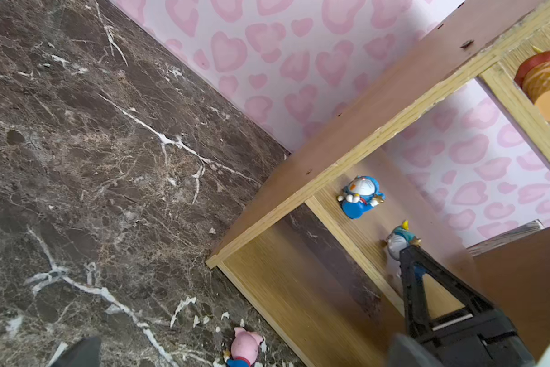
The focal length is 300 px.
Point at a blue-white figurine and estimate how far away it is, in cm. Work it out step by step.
Pixel: (360, 197)
Edge pixels: (341, 208), (378, 184)
Apparent size = √((378 − 341)² + (208 − 184)²) = 44 px
Real size ≈ 4.5 cm
Depth = focal length × real size ÷ apparent size = 300 × 4.5 ÷ 44 = 30.7 cm
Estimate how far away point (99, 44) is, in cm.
46.1
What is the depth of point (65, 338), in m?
0.253
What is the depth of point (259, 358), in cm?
35.7
